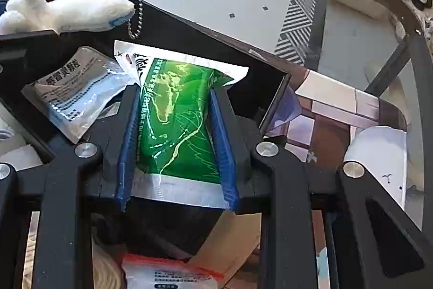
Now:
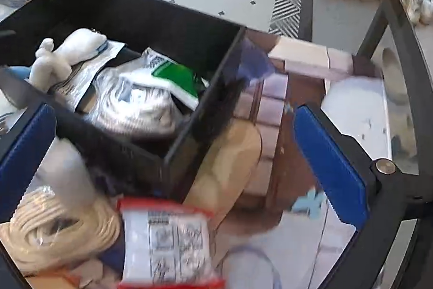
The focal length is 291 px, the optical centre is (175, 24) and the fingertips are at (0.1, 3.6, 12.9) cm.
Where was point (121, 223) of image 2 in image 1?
[123, 281]
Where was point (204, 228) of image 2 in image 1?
out of view
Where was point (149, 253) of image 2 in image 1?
out of view
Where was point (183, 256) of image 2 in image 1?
out of view
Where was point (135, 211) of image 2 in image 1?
[140, 271]
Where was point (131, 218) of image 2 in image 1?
[135, 278]
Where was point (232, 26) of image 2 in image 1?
[273, 71]
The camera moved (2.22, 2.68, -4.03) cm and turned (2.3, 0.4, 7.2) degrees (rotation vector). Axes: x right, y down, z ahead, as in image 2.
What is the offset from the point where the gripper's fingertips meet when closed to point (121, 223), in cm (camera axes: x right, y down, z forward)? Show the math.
In image 1: (123, 281)
Lens distortion: too large to triangulate
Estimated depth ~ 14.9 cm
Right of the camera ~ -3.4 cm
Down from the camera ~ 12.5 cm
Offset = (right, down, depth) - fingertips = (-3.4, 12.5, 14.9) - (0.1, 3.6, 12.9) = (-3.5, 8.9, 2.0) cm
Between the fingers? no
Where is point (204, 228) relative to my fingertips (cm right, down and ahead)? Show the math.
In image 1: out of view, so can't triangulate
Estimated depth ~ 14.0 cm
Right of the camera ~ 1.7 cm
Down from the camera ~ 12.0 cm
Offset = (right, down, depth) - fingertips = (1.7, 12.0, 14.0) - (0.1, 3.6, 12.9) = (1.6, 8.4, 1.1) cm
Between the fingers? no
